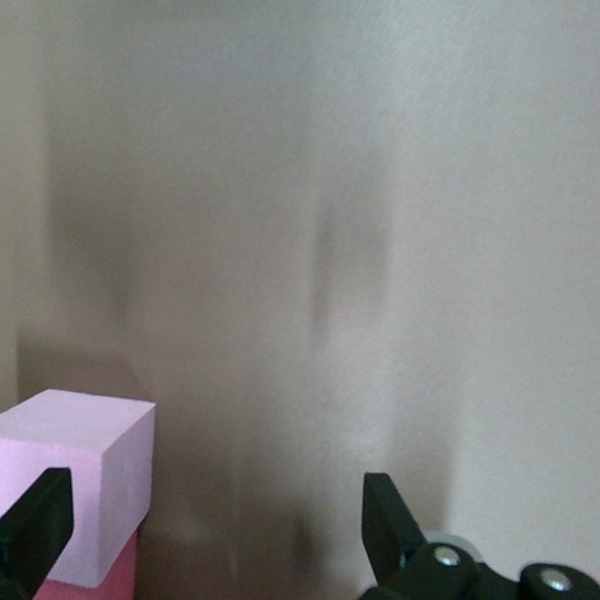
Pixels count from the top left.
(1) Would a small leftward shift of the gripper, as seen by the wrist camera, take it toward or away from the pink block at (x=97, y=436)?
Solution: toward
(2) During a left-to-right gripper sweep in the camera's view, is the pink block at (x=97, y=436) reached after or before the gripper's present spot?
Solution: before
